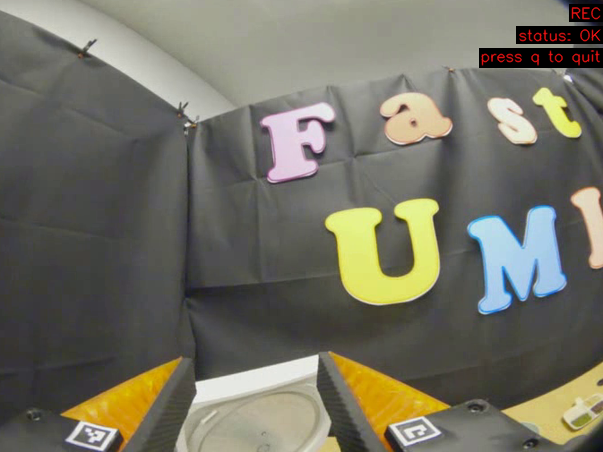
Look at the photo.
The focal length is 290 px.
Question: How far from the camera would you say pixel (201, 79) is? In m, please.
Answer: 2.571 metres

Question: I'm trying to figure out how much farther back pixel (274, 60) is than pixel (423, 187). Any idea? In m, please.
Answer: 1.513 metres

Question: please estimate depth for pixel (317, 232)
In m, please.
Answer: 0.912 metres

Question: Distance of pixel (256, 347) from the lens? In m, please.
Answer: 0.824 metres

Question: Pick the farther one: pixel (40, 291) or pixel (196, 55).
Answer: pixel (196, 55)

